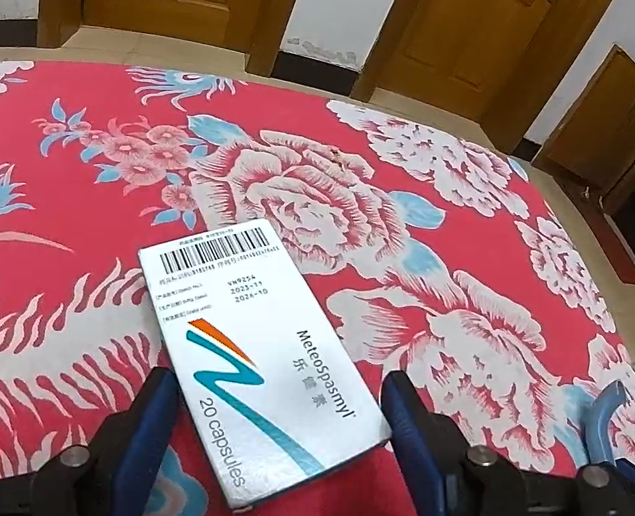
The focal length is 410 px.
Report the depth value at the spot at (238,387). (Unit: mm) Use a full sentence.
Measured from the camera, the spot at (238,387) is 106 mm away.
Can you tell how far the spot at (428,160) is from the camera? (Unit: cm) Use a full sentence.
The distance between the lens and the spot at (428,160) is 29.6 cm.
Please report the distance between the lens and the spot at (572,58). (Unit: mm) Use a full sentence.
The spot at (572,58) has a depth from the camera of 1544 mm.
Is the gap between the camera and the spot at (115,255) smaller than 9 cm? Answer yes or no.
no
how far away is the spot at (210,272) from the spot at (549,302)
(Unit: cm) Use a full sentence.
The estimated distance from the spot at (210,272) to the spot at (549,302) is 21.9 cm.
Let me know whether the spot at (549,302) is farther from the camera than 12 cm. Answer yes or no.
yes
